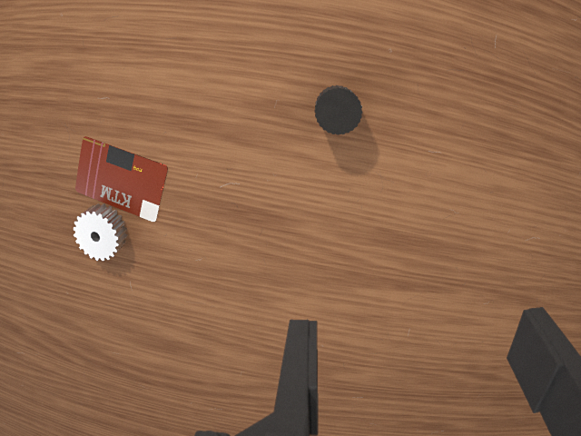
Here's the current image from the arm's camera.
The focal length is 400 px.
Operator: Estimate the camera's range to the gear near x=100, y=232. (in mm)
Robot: 327 millimeters
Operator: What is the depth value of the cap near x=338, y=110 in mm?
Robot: 264 millimeters
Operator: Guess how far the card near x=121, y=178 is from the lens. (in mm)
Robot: 327 millimeters
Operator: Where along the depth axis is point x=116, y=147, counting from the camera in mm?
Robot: 317 millimeters
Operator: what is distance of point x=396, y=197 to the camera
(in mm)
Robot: 317 millimeters
